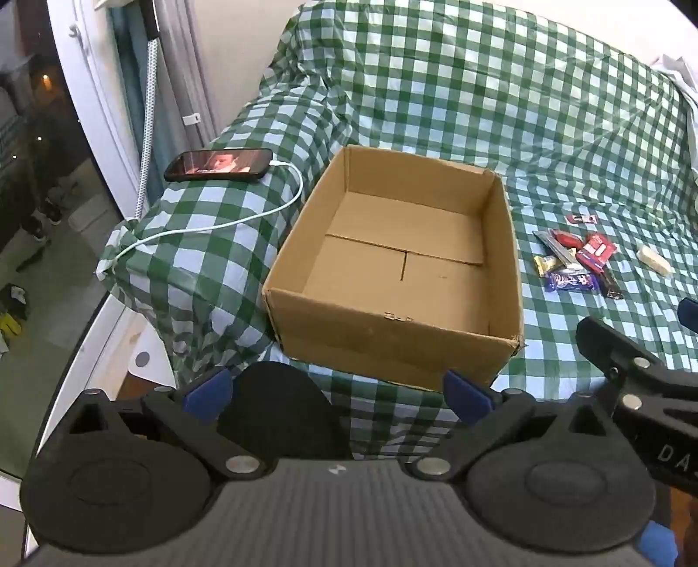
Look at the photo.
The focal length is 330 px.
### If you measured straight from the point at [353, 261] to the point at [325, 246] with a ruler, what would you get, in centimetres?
5.4 centimetres

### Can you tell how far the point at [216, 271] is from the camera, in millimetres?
343 millimetres

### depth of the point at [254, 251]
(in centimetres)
39.5 centimetres

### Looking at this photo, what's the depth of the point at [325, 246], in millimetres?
519 millimetres

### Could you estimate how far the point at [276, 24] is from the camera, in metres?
0.732 metres

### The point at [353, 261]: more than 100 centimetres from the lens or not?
no

